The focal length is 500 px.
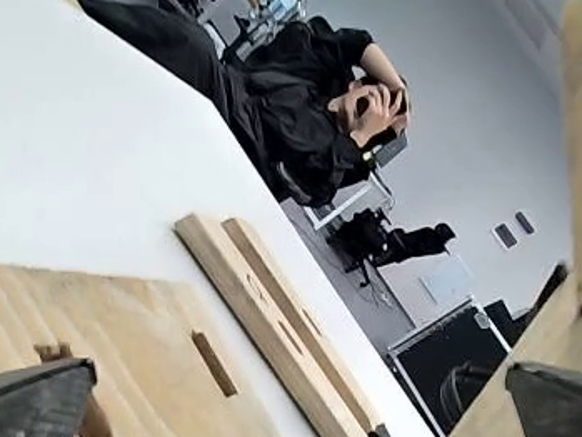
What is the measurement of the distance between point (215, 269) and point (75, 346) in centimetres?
20.5

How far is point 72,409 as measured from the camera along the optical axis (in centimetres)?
8.6

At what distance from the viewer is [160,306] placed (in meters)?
0.232

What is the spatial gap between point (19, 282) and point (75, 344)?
0.027 metres

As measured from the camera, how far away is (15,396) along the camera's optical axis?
0.223ft

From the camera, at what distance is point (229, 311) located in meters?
0.377

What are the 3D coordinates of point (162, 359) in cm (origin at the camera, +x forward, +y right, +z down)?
(20.4, -5.4, 5.8)

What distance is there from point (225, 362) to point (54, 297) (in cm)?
9.8

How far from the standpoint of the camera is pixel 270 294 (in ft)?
1.385

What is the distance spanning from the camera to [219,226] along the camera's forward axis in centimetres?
40.4

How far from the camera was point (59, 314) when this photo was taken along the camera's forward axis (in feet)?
0.566

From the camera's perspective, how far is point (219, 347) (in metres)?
0.249

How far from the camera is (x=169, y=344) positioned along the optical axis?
8.52 inches

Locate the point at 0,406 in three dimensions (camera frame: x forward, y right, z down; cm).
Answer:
(6.4, -3.9, 2.5)

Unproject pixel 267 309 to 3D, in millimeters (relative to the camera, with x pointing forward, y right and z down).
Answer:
(370, -17, 67)

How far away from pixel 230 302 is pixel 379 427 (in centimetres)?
16.5
